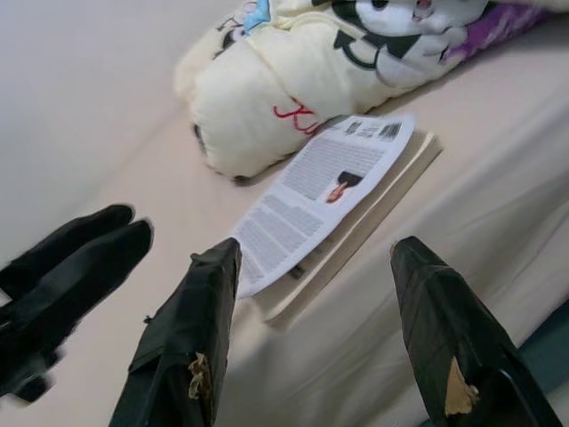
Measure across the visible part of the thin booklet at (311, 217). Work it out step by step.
True size: about 19.6 cm
Edge pixels: (244, 296), (401, 115)
Size in the image = sqrt((401 - 244)^2 + (296 - 115)^2) = 240 px
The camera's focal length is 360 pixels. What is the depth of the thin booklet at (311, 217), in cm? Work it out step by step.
Distance = focal length * true size / size in the image = 360 * 19.6 / 240 = 29.4 cm
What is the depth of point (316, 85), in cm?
34.2
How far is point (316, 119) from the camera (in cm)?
36.6
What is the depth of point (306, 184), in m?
0.342
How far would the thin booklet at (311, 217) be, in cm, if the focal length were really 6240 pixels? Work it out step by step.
Distance = focal length * true size / size in the image = 6240 * 19.6 / 240 = 509.6 cm
